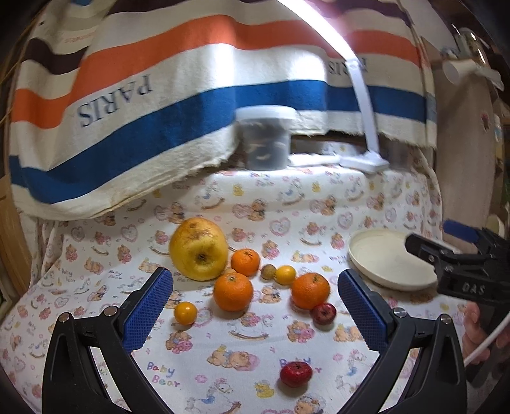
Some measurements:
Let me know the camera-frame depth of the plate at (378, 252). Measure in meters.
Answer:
From the lens, the plate at (378, 252) is about 0.307 m away.
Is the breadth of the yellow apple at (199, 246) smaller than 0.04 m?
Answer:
Nope.
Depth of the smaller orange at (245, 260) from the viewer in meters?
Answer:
The distance between the lens and the smaller orange at (245, 260) is 0.273 m.
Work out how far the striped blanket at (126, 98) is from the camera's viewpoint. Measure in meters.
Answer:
The photo places the striped blanket at (126, 98) at a depth of 0.202 m.
